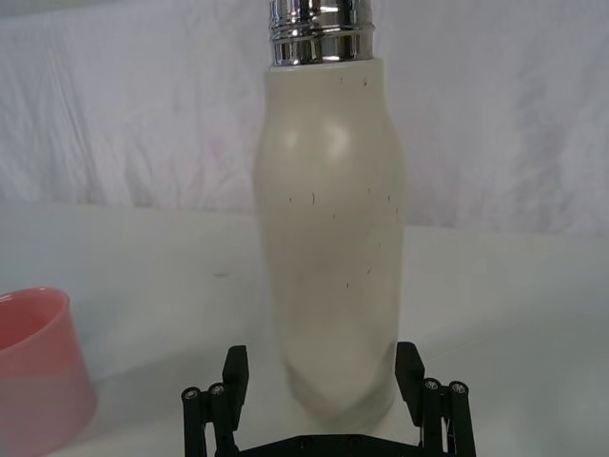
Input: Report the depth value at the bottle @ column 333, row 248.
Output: Estimated at 5.5 in.
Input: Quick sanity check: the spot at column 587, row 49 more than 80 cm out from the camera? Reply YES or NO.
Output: NO.
